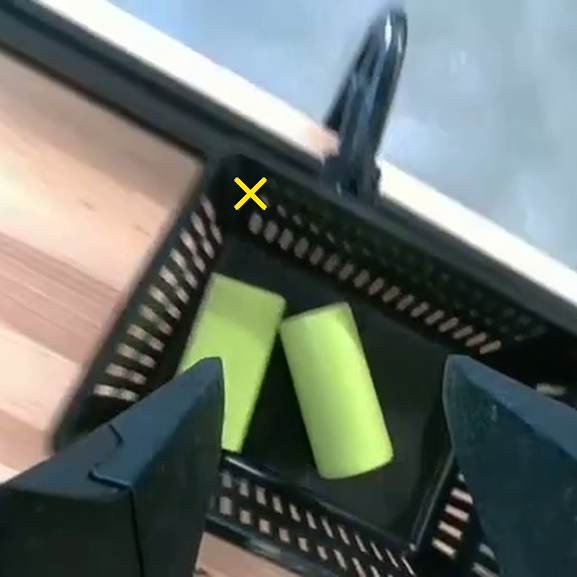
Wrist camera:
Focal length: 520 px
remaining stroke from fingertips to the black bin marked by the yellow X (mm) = 88
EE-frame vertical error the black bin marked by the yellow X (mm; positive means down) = -23
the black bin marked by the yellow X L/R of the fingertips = left
